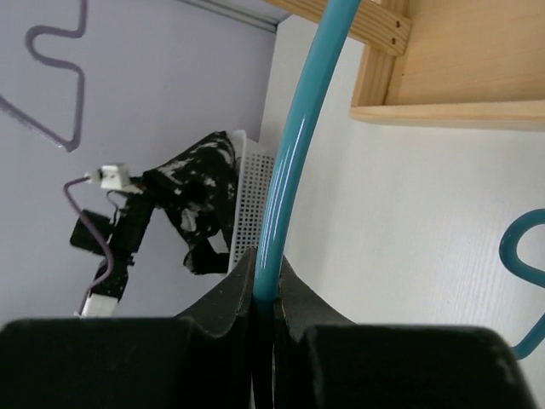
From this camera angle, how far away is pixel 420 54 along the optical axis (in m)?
0.432

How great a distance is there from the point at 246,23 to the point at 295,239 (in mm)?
645

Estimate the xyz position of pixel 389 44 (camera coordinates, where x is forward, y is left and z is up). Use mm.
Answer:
(447, -158, 219)

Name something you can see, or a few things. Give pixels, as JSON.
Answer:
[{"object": "hanger", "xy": [298, 145]}]

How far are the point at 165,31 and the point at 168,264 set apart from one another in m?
0.643

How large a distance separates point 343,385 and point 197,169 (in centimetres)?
67.7

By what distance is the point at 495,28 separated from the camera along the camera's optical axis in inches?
13.52

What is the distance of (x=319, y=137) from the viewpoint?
25.30 inches

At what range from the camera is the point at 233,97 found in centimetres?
97.0

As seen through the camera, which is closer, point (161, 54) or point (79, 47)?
point (79, 47)

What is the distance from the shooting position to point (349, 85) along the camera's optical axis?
573 mm

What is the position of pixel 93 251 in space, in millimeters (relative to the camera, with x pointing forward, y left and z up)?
(614, 332, -82)

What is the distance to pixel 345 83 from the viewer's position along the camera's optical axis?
0.584 m

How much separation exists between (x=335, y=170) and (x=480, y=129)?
10.20 inches

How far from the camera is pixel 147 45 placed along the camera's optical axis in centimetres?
85.3

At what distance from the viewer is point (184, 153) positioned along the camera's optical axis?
0.704 m

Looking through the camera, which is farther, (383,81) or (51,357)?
(383,81)

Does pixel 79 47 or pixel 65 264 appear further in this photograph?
pixel 65 264
